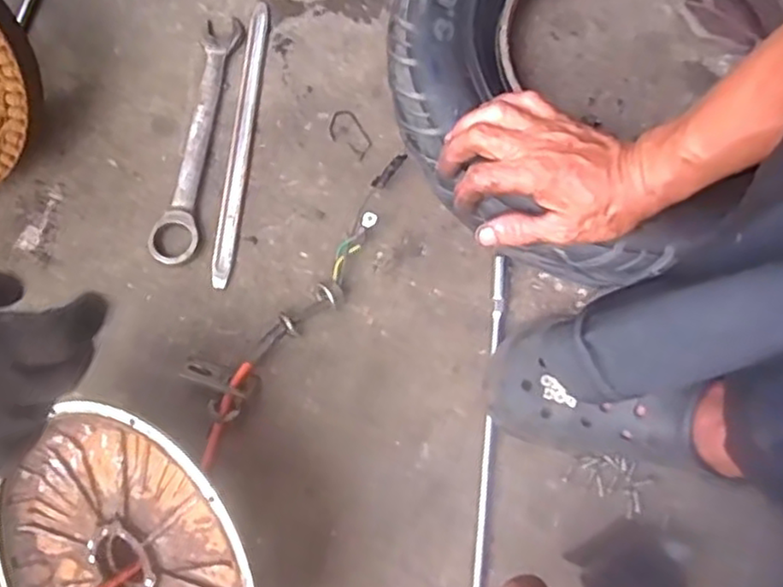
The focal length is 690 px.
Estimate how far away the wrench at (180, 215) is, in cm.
62.6
